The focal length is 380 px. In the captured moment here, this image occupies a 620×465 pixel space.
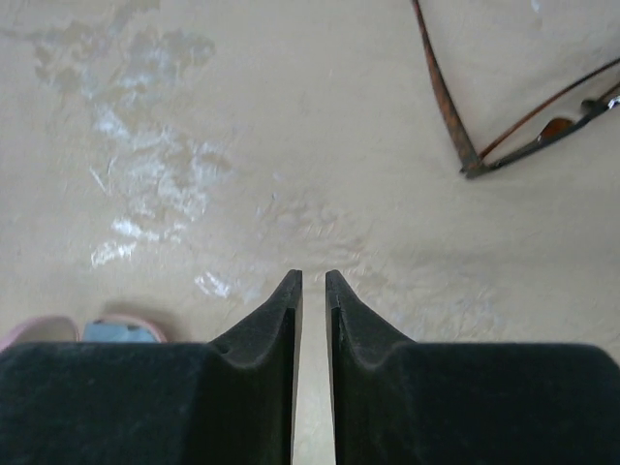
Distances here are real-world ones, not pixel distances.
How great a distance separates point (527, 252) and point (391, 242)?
90 mm

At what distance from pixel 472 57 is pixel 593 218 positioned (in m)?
0.134

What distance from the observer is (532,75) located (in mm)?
251

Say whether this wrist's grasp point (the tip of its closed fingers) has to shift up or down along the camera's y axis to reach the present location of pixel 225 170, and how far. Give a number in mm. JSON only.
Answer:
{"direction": "up", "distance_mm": 61}

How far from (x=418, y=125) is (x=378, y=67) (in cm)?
4.8

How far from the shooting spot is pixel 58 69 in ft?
0.858

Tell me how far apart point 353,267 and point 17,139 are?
0.249 meters

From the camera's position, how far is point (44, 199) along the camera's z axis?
26.1 centimetres

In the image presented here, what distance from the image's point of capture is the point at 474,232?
25.1cm

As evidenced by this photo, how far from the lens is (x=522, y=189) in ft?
0.822

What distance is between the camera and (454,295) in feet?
0.823

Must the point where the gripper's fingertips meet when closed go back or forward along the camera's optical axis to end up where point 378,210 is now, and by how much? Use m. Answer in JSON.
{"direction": "forward", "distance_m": 0.104}

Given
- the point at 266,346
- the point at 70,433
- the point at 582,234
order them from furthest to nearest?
1. the point at 582,234
2. the point at 266,346
3. the point at 70,433

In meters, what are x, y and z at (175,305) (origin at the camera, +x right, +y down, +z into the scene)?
(-0.095, 0.046, 0.257)

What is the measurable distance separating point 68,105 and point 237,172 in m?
0.129

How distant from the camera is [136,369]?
0.033 m

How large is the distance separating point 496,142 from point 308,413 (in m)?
0.219

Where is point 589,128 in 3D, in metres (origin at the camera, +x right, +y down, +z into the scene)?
(0.181, -0.073, 0.249)

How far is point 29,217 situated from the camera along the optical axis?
26.1cm

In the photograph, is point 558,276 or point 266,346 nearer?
point 266,346

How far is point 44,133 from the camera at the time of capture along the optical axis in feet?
0.857

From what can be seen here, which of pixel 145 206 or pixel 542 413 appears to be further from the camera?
pixel 145 206

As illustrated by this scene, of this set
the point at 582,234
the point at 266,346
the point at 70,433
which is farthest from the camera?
the point at 582,234

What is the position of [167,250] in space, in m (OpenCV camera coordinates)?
(-0.101, 0.009, 0.257)

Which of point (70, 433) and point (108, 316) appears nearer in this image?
point (70, 433)

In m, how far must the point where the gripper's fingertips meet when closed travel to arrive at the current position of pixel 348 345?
0.074

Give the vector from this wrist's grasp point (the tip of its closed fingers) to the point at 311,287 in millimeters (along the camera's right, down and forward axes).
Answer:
(-2, 17, 104)
